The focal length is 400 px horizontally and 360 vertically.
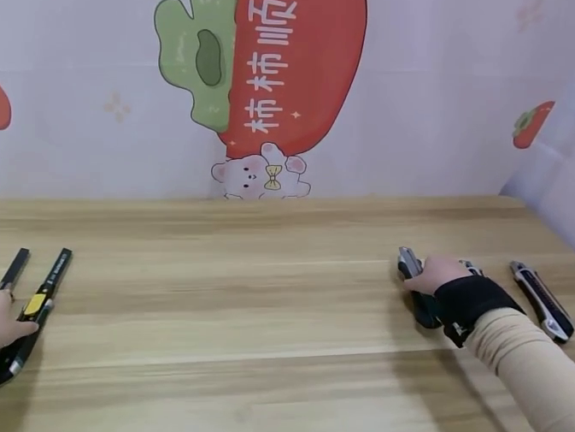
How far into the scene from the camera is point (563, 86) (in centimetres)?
66.7

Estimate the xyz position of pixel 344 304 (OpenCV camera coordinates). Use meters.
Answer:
(0.077, 0.135, 0.552)

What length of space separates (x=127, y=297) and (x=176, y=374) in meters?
0.15

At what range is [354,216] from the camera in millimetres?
706

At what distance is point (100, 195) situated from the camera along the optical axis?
0.68 meters

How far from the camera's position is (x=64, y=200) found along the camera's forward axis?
677 millimetres

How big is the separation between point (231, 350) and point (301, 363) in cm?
8.4

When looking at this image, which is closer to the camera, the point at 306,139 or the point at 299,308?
the point at 299,308

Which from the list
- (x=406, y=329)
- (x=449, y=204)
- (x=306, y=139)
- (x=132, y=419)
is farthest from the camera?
(x=449, y=204)

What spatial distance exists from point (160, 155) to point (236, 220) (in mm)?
171

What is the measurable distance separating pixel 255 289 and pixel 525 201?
0.55 metres

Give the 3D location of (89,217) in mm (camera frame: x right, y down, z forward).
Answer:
(-330, 3, 652)

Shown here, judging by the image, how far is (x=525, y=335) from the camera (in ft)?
1.23

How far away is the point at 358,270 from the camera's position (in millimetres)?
608

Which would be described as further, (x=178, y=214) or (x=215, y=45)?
(x=178, y=214)

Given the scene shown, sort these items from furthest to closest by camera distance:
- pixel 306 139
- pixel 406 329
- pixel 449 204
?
pixel 449 204 > pixel 306 139 > pixel 406 329

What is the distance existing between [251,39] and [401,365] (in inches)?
20.30

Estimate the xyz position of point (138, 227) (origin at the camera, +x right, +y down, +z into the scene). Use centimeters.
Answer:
(-24.7, 2.0, 65.0)

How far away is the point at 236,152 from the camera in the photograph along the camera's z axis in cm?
67.9

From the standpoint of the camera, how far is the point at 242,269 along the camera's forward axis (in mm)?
595

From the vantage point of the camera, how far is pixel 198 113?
0.61 meters

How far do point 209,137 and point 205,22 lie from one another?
0.595ft

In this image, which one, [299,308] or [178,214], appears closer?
[299,308]
